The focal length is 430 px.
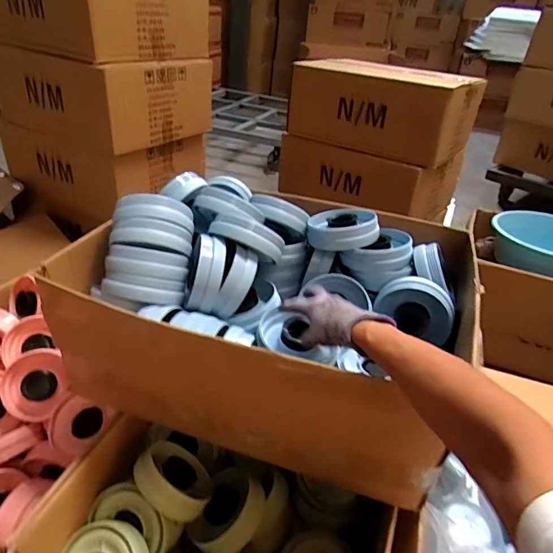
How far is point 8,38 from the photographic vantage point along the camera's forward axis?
1.38 metres

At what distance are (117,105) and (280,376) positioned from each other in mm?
1114

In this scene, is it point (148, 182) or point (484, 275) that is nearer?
point (484, 275)

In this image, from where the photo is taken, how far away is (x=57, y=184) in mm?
1592

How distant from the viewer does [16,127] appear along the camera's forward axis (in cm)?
156.0

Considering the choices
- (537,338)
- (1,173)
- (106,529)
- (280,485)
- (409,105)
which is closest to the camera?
(106,529)

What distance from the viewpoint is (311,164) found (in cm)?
175.5

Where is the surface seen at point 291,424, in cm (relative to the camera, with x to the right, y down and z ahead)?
(2.1, 20.7, 60.3)

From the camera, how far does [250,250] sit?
0.73 metres

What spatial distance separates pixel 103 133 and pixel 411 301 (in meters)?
1.09

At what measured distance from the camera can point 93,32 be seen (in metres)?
1.20

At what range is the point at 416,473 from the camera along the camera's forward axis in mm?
578

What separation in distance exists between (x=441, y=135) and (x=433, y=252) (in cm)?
87.6

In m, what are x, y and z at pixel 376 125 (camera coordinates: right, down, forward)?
(0.361, -0.542, 1.556)

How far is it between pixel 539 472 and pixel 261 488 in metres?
0.54

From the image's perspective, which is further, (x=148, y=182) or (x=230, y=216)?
(x=148, y=182)

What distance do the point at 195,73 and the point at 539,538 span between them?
63.86 inches

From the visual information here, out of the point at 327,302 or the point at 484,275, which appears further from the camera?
the point at 484,275

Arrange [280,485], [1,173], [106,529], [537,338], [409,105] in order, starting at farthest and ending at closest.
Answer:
[1,173], [409,105], [537,338], [280,485], [106,529]

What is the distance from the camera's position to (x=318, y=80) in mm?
1605

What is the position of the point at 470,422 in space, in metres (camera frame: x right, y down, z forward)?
(0.144, 0.108, 0.320)

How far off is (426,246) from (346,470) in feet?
1.37

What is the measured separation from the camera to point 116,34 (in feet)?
4.11
